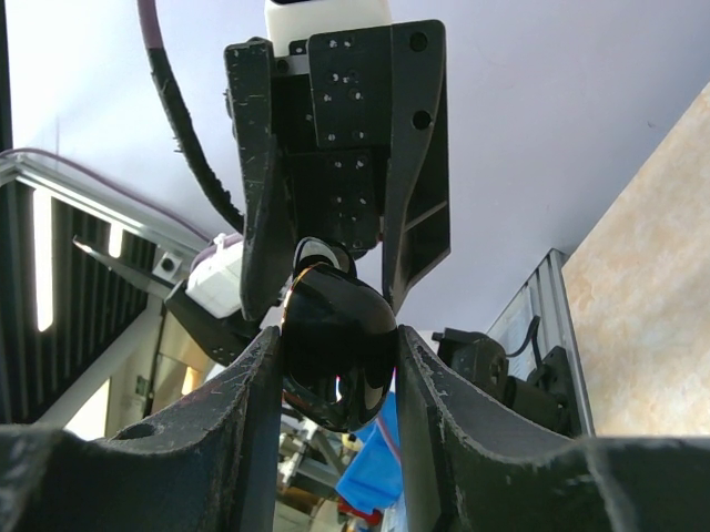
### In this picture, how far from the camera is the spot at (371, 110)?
around 0.214 m

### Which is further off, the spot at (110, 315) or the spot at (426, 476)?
the spot at (110, 315)

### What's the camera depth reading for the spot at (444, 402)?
around 0.087 m

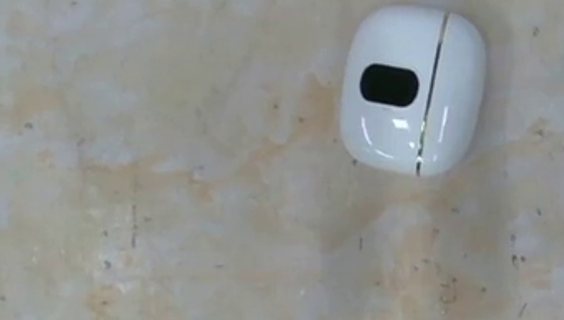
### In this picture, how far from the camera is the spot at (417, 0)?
around 0.250 m

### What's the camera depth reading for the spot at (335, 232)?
around 0.258 m

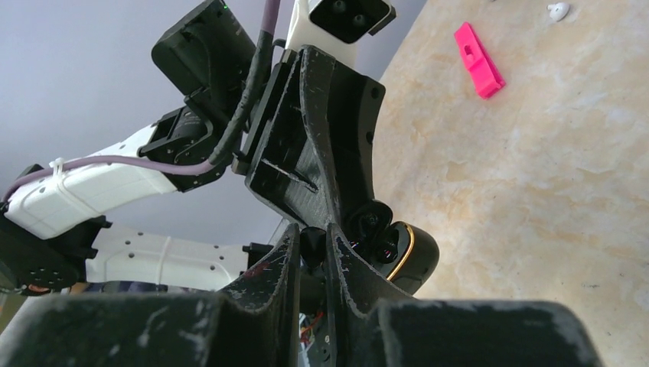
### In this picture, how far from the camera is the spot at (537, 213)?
around 0.305 m

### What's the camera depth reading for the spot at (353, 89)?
around 0.229 m

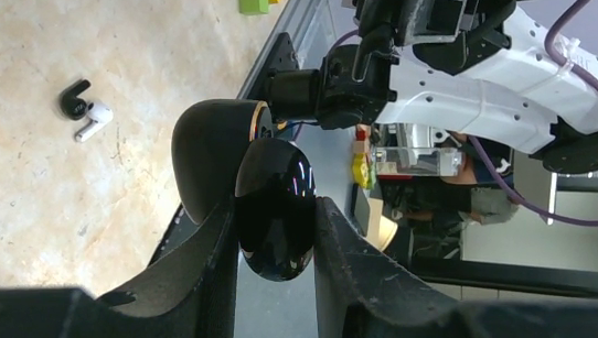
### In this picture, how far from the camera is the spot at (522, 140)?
around 0.542 m

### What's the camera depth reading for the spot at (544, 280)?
around 4.223 m

